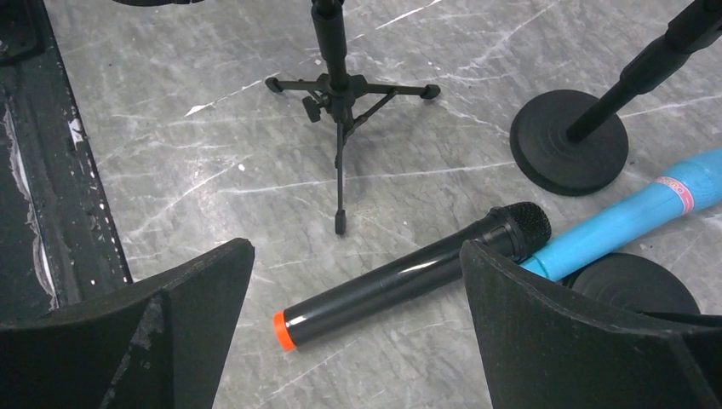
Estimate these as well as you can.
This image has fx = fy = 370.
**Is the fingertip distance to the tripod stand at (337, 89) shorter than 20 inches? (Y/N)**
Y.

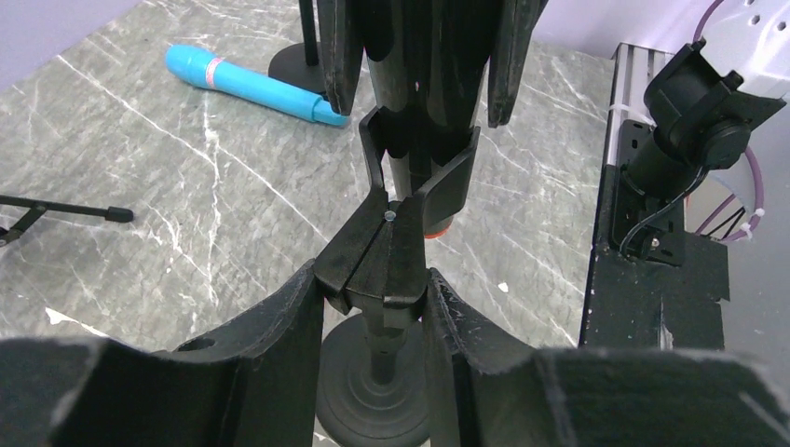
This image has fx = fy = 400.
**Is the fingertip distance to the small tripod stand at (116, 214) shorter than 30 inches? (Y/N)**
Y.

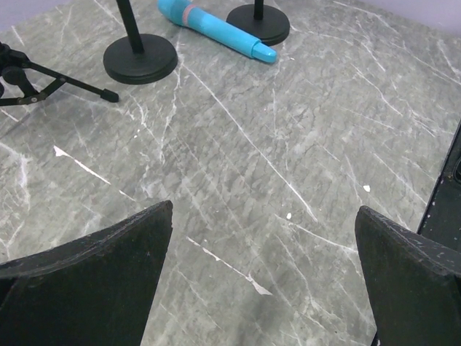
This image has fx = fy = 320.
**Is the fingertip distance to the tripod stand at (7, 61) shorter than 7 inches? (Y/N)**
N.

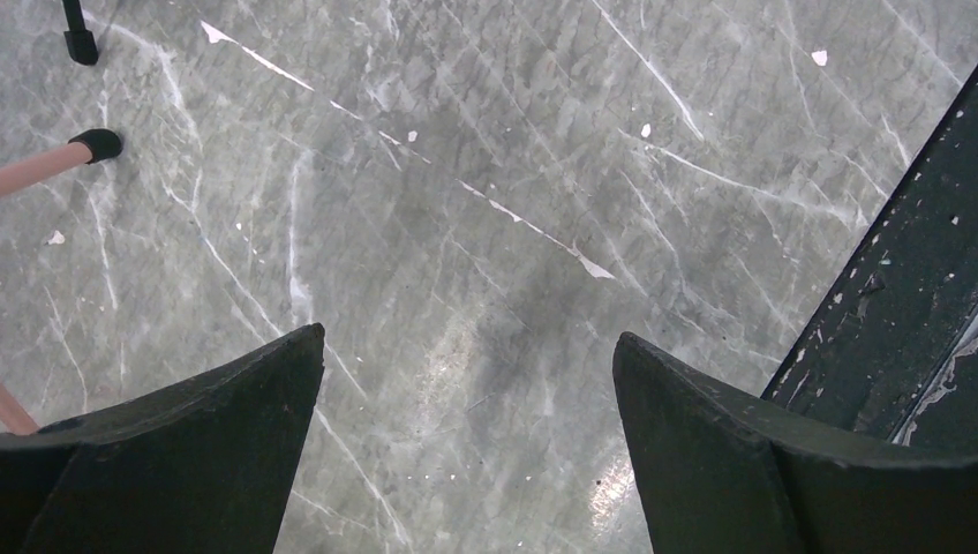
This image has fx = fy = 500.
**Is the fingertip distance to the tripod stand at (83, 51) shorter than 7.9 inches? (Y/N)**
N.

